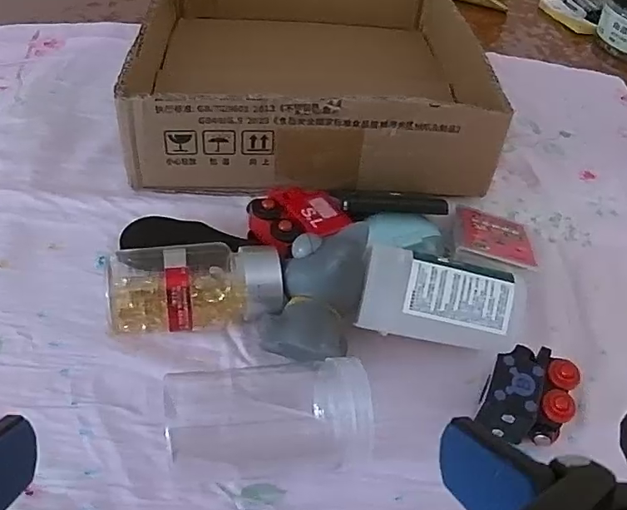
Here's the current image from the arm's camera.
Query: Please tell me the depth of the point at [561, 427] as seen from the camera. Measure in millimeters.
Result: It's roughly 319 mm from the lens.
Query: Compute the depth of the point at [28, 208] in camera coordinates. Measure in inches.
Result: Roughly 15.0 in from the viewpoint.
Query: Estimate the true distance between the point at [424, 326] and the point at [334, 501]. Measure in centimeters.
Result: Looks like 9.4 cm.
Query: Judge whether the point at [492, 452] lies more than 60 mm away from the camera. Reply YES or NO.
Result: YES.
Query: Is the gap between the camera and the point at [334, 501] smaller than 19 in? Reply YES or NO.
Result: YES.
